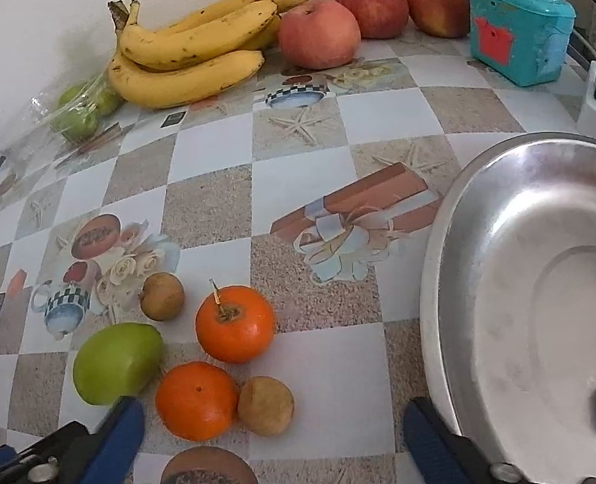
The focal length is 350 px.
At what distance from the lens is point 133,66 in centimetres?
30.9

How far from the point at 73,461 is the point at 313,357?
116mm

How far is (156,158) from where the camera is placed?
271 millimetres

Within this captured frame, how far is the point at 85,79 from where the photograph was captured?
15.05 inches

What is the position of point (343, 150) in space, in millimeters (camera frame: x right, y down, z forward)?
(30, -61, 228)

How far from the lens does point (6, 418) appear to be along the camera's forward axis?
17.2 cm

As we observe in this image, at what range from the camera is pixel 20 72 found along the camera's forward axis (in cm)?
36.2

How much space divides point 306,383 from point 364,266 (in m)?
0.066

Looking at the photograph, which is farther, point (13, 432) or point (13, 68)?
point (13, 68)

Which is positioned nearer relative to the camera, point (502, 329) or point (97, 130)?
point (502, 329)

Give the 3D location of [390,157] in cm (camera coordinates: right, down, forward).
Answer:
(5.9, -5.5, 21.6)

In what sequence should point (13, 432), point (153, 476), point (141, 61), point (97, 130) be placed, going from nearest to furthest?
point (153, 476) → point (13, 432) → point (141, 61) → point (97, 130)

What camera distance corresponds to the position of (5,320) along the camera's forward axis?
225 millimetres

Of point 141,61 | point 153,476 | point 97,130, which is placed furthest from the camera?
point 97,130

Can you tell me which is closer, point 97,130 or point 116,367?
point 116,367

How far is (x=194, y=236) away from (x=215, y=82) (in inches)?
6.42

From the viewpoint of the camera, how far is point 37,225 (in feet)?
0.912

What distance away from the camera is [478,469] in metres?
0.066

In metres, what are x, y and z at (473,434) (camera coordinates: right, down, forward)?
(0.070, 0.070, 0.108)

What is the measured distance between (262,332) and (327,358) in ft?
0.110

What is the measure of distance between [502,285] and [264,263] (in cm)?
12.7

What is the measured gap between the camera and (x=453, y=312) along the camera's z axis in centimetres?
13.8

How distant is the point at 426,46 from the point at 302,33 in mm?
127
